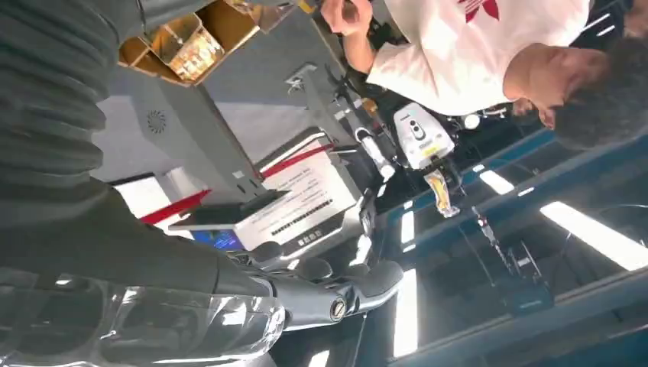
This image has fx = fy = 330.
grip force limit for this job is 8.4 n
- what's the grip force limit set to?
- 8.4 n
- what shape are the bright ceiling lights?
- they're long, thin rectangles.
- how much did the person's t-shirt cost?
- the photo doesn't show a price, so i can't tell.
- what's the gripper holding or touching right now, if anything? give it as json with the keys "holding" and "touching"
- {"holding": null, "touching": null}
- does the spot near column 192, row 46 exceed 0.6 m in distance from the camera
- No.
